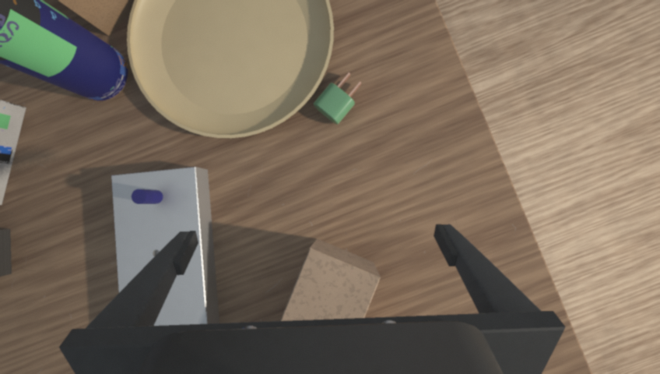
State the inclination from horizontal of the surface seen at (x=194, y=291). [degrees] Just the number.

0

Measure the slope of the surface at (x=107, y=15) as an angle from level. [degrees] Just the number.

90

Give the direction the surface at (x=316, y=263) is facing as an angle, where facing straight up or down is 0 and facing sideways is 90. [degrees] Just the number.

0

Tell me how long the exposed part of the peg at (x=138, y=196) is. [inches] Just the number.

1.0

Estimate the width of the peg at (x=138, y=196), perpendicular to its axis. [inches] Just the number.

0.5

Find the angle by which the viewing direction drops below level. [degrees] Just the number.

86

